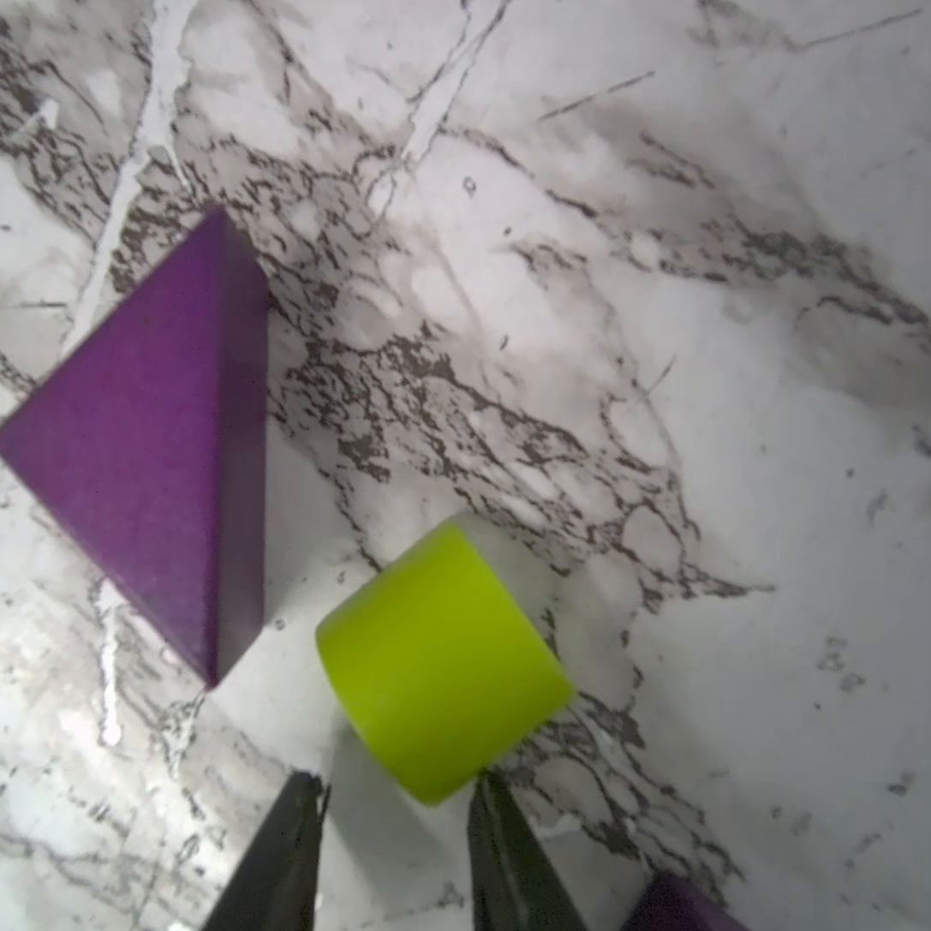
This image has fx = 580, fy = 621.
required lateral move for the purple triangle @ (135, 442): Left.
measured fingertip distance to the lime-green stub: 0.030 m.
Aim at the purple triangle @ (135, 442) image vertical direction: Up.
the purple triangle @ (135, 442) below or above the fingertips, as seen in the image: Above.
